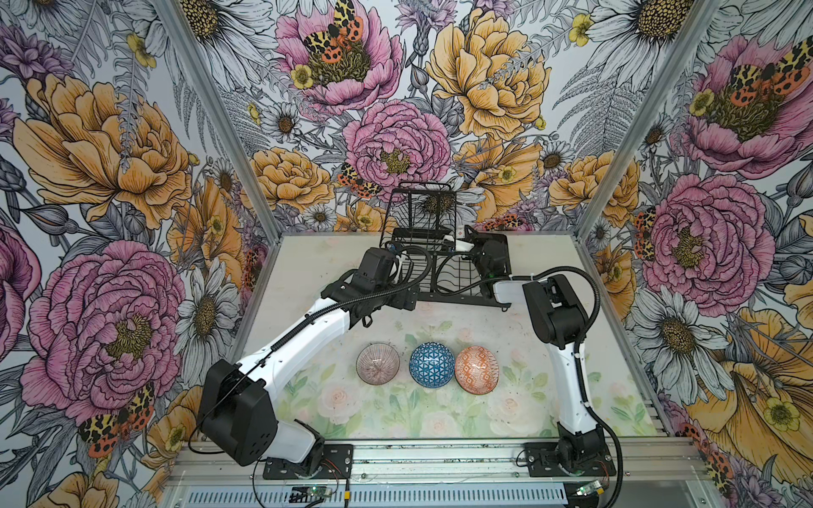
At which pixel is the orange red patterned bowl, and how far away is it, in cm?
(476, 370), 86.5 cm
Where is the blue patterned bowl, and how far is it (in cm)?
(432, 363), 87.4 cm
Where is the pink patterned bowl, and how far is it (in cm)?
(378, 363), 89.6 cm
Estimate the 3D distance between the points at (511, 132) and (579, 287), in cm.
56.4
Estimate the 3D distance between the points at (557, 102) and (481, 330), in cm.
69.5
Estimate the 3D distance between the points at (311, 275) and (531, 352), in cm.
75.3
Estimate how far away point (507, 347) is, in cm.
94.6
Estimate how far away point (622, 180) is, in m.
1.05
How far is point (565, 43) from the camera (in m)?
0.80
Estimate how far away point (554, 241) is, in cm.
123.6
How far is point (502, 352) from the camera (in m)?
0.93
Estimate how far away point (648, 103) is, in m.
0.88
